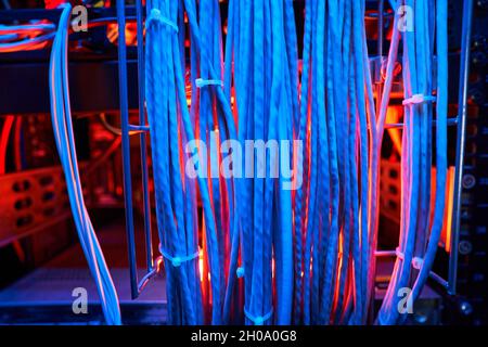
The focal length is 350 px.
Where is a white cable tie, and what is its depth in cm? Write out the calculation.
Pixel: (419, 100)
Endpoints: (402, 102), (435, 97)
Size in the image = sqrt((435 - 402)**2 + (102 - 97)**2) = 33 px
True size ~ 2.7 cm
Depth = focal length * true size / size in the image = 350 * 2.7 / 33 = 28.6 cm
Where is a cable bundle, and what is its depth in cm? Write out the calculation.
Pixel: (73, 169)
Endpoints: (64, 7), (107, 323)
Size in the image = sqrt((107 - 64)**2 + (323 - 7)**2) = 319 px
True size ~ 26.9 cm
Depth = focal length * true size / size in the image = 350 * 26.9 / 319 = 29.5 cm
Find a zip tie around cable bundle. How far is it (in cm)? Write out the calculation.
Pixel: (179, 258)
Endpoints: (161, 253), (196, 257)
Size in the image = sqrt((196 - 161)**2 + (257 - 253)**2) = 35 px
True size ~ 2.9 cm
Depth = focal length * true size / size in the image = 350 * 2.9 / 35 = 29.0 cm
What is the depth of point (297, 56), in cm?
28.7
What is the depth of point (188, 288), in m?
0.290
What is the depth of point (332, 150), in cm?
28.0
